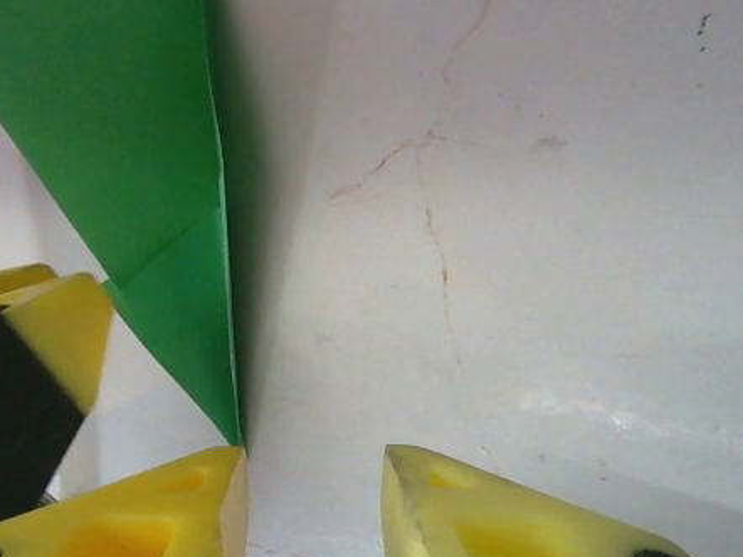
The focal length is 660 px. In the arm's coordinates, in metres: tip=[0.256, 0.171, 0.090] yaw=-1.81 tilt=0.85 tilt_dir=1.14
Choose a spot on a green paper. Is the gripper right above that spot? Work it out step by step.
Green paper: at (83, 53)
Where the gripper would land: (587, 321)
Gap right in the picture ≈ -0.148 m
Gap up in the picture ≈ 0.053 m
Picture right, in the arm's axes = (cos(yaw), sin(yaw)) = (cos(-1.81), sin(-1.81)) = (-0.237, -0.972)
Picture up, in the arm's axes = (-sin(yaw), cos(yaw)) = (0.972, -0.237)
Move = gap right · picture right + gap up · picture up = -0.148 · (-0.237, -0.972) + 0.053 · (0.972, -0.237) = (0.087, 0.131) m
Goal = tip + move = (0.256, 0.171) + (0.087, 0.131) = (0.343, 0.302) m
Length of the move = √(0.087² + 0.131²) = 0.157 m
Lined up (within 0.02 m)? 0.157 ≥ 0.02, so no
